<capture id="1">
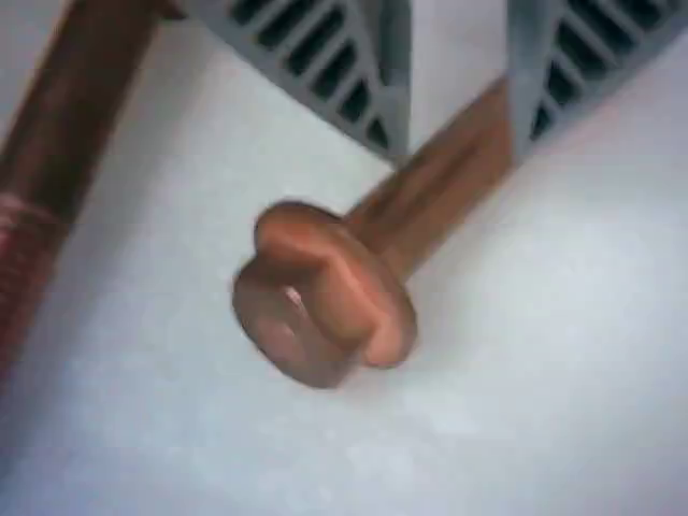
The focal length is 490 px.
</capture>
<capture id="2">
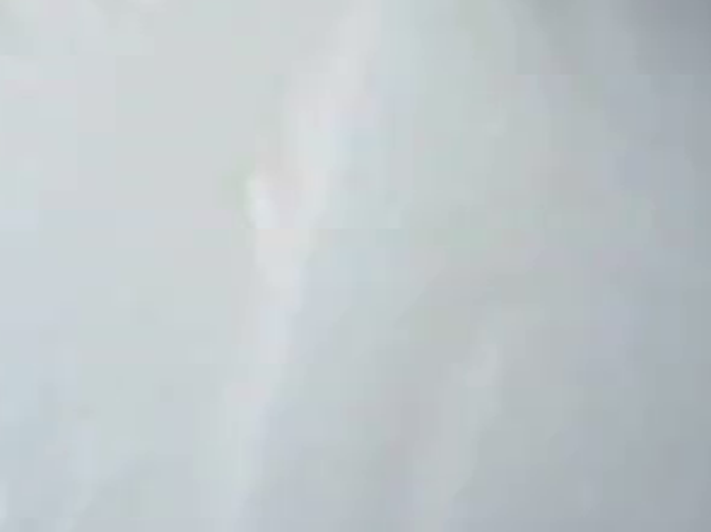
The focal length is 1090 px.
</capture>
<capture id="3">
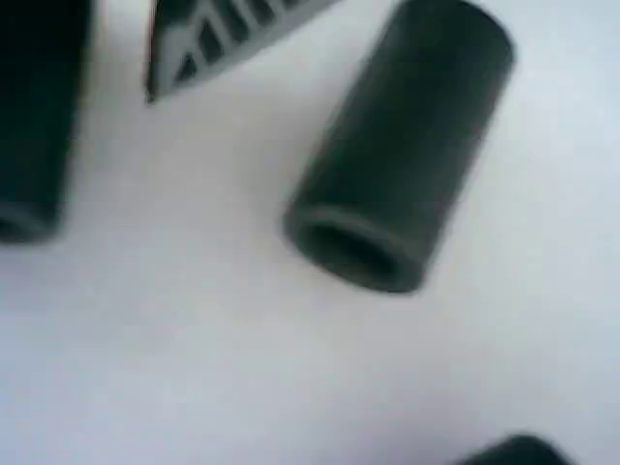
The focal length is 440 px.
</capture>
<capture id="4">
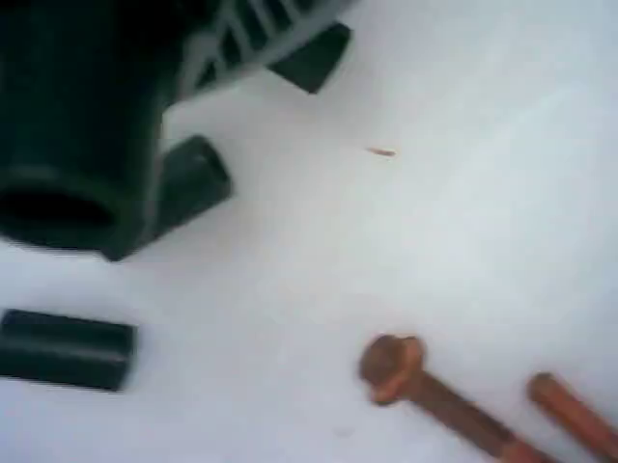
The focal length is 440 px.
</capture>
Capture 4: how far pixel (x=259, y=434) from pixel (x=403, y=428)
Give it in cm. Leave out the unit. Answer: 7.1
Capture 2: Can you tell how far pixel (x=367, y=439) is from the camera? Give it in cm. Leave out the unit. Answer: 23.3
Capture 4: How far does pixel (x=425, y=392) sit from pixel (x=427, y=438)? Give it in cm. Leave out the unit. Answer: 2.4
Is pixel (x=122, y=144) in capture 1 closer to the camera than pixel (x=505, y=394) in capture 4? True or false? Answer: True.
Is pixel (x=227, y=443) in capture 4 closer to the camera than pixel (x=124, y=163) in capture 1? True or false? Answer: False.
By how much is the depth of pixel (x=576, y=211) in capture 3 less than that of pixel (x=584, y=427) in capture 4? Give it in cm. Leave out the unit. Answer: 8.4
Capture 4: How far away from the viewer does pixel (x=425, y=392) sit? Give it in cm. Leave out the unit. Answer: 21.6
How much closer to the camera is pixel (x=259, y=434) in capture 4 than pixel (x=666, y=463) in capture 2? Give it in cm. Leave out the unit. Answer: 3.3
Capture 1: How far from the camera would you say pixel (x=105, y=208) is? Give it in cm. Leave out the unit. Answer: 13.7
